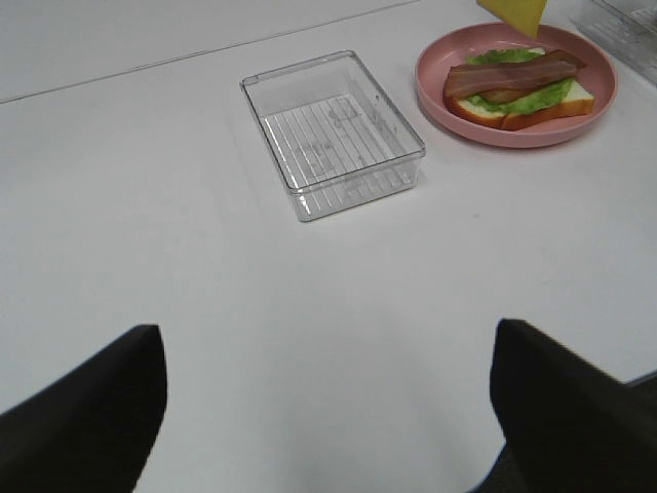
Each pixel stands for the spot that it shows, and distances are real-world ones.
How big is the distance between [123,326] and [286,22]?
493 millimetres

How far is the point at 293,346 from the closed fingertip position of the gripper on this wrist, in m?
0.281

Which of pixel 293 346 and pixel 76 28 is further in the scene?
pixel 76 28

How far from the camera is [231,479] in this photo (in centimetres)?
33.4

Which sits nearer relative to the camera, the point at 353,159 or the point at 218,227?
the point at 218,227

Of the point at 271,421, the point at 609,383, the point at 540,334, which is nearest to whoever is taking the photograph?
the point at 609,383

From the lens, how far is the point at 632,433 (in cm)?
7.2

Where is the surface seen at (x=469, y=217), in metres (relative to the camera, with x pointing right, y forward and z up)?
(0.131, 0.466, 0.006)

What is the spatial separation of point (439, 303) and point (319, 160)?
0.204 meters

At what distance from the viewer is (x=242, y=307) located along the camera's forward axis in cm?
42.0

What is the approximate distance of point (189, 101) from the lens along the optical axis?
61.7 centimetres

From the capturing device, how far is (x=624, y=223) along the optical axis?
1.471 feet

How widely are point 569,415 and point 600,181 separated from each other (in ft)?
1.496

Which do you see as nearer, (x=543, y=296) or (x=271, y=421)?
(x=271, y=421)

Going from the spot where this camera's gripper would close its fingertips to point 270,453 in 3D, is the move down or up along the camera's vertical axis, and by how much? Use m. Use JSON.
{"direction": "down", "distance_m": 0.122}

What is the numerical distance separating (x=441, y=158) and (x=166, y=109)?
329mm

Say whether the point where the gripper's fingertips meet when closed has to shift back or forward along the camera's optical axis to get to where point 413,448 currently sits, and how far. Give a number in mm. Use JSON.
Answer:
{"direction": "forward", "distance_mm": 218}

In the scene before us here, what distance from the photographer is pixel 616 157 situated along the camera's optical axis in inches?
19.75

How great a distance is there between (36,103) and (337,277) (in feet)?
1.527

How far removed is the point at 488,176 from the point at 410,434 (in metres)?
0.265

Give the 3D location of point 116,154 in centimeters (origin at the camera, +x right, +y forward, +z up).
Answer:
(-23.1, 56.1, 7.7)

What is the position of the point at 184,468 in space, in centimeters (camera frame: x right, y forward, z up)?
(-9.5, 34.1, -16.3)

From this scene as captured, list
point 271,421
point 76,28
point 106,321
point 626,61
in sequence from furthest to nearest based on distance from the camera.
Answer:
point 76,28, point 626,61, point 106,321, point 271,421

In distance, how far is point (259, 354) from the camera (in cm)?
39.1

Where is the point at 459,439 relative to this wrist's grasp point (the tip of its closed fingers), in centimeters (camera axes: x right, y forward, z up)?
(8.8, 21.9, -11.1)

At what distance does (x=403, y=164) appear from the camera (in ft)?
1.532

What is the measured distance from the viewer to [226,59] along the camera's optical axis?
0.671 metres
